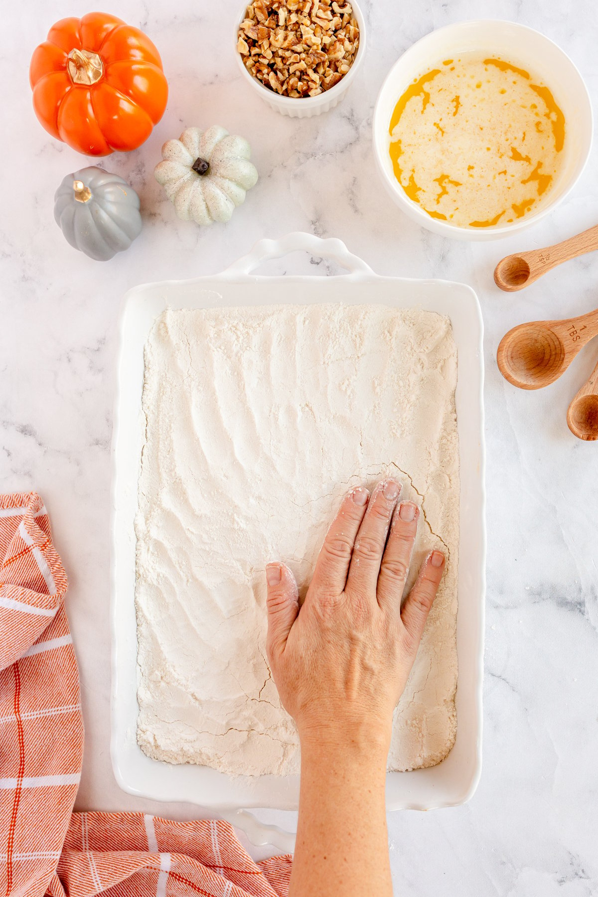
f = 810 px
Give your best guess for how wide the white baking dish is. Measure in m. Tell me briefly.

Around 0.232 m, I'd say.

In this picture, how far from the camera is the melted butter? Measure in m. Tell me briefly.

Roughly 0.534 m from the viewpoint.

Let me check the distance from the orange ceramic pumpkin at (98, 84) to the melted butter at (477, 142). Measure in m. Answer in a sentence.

They're about 0.249 m apart.

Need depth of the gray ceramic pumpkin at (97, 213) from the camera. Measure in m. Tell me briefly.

Depth: 0.539 m.

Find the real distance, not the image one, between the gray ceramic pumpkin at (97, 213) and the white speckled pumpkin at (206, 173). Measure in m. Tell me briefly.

Roughly 0.078 m in a straight line.

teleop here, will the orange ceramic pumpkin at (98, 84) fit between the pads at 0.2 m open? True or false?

true

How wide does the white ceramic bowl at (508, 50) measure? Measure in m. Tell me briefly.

0.140 m, roughly.

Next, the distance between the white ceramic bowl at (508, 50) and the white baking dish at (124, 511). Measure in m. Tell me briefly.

Roughly 0.391 m in a straight line.

